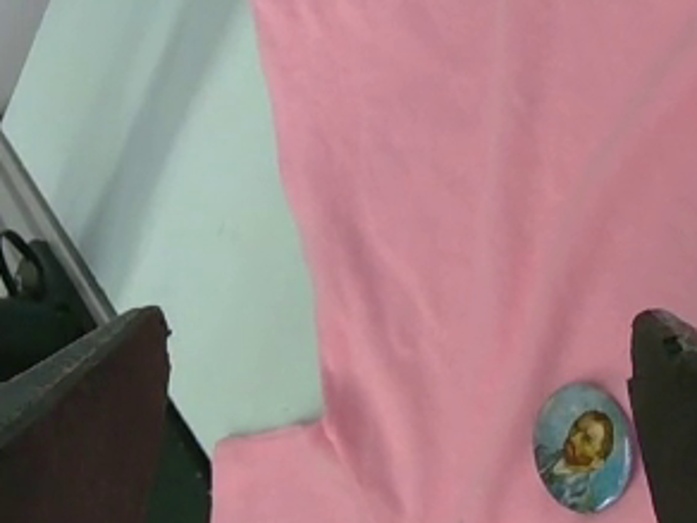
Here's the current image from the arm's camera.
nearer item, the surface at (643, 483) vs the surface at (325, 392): The surface at (643, 483)
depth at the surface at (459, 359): 14.6 inches
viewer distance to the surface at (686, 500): 4.6 inches
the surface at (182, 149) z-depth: 22.5 inches
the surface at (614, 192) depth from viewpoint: 12.9 inches
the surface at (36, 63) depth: 30.3 inches
